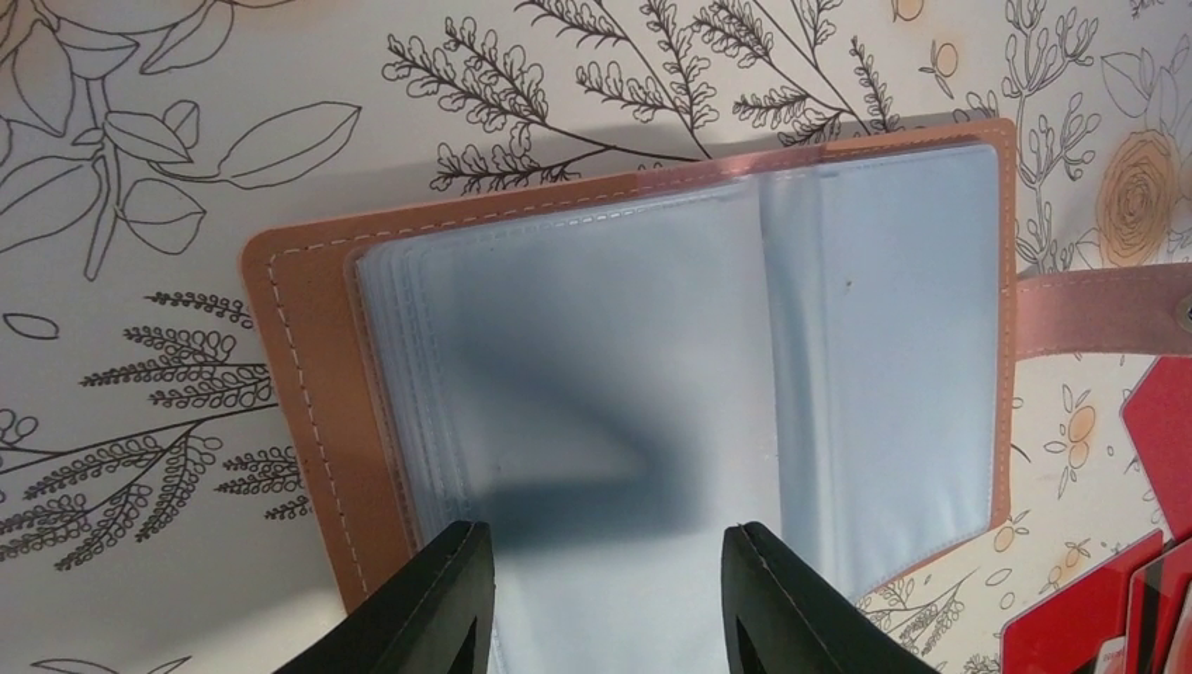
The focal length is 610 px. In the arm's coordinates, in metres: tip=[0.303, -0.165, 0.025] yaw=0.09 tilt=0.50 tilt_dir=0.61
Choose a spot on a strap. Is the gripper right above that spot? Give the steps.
Strap: at (1102, 309)
Where the gripper would land: (580, 521)
Offset right in the picture: about 0.132 m
Offset up in the picture: about 0.027 m
Picture right, in the arm's axes = (cos(yaw), sin(yaw)) = (cos(0.09), sin(0.09)) = (0.996, 0.090)
Picture up, in the arm's axes = (-sin(yaw), cos(yaw)) = (-0.090, 0.996)
Move = offset right * picture right + offset up * picture up = 0.132 * (0.996, 0.090) + 0.027 * (-0.090, 0.996) = (0.129, 0.039) m
Target = tip + move = (0.303, -0.165) + (0.129, 0.039) = (0.432, -0.126) m
Distance to move = sqrt(0.129^2 + 0.039^2) = 0.135 m
Lined up (within 0.02 m)? 0.135 >= 0.02, so no
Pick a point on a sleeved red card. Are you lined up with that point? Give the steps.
Sleeved red card: at (1053, 638)
Where the gripper would land: (580, 521)
Offset right in the picture: about 0.168 m
Offset up in the picture: about -0.086 m
Picture right, in the arm's axes = (cos(yaw), sin(yaw)) = (cos(0.09), sin(0.09)) = (0.996, 0.090)
Picture up, in the arm's axes = (-sin(yaw), cos(yaw)) = (-0.090, 0.996)
Move = offset right * picture right + offset up * picture up = 0.168 * (0.996, 0.090) + (-0.086) * (-0.090, 0.996) = (0.175, -0.071) m
Target = tip + move = (0.303, -0.165) + (0.175, -0.071) = (0.478, -0.236) m
Distance to move = sqrt(0.175^2 + (-0.071)^2) = 0.189 m
Lined up (within 0.02 m)? 0.189 >= 0.02, so no
